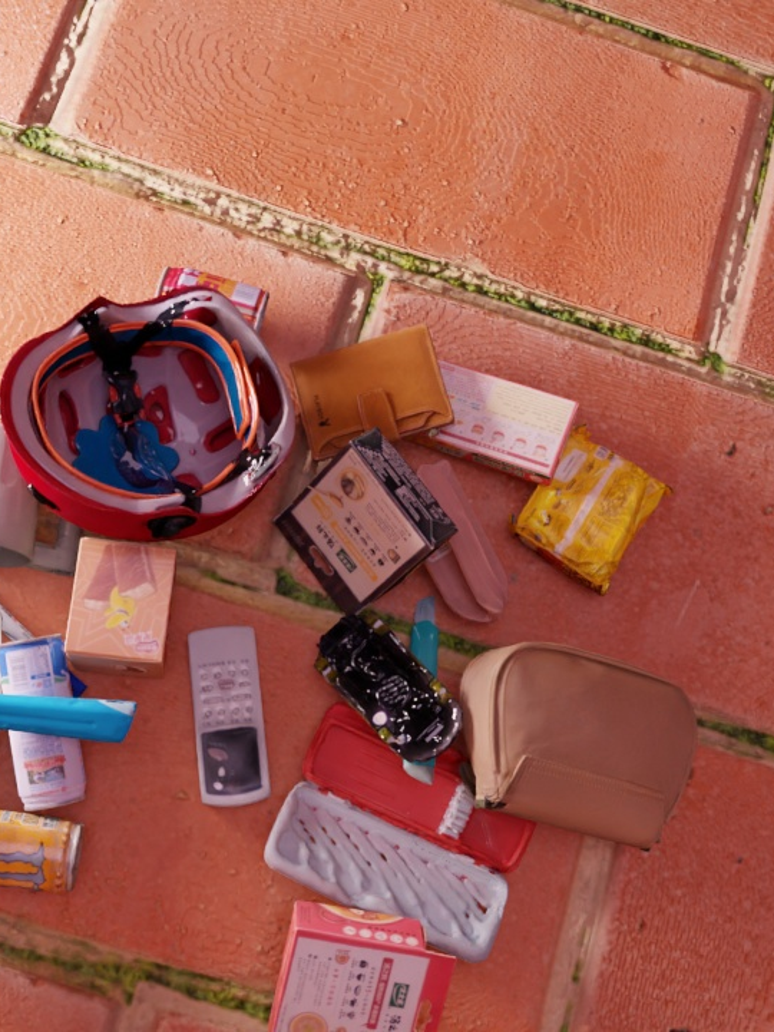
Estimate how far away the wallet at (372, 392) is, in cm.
116.0
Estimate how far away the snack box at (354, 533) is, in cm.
111.8
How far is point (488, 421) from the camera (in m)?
1.16
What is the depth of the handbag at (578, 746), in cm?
108.6
